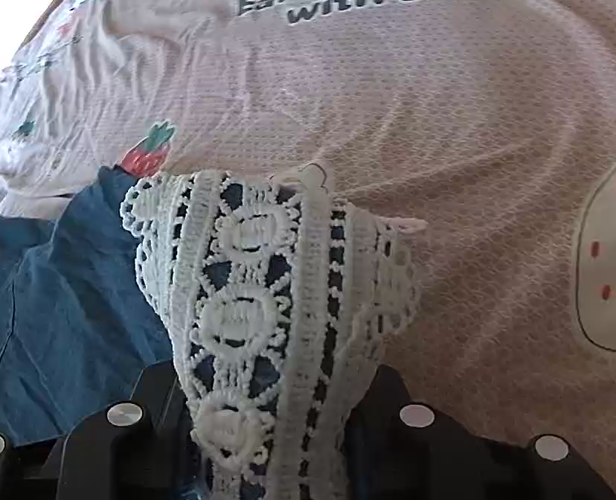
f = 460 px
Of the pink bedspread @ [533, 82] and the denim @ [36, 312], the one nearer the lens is the pink bedspread.
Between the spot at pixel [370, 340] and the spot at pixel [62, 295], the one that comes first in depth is the spot at pixel [370, 340].
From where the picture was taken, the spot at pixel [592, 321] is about 11.6 cm away.
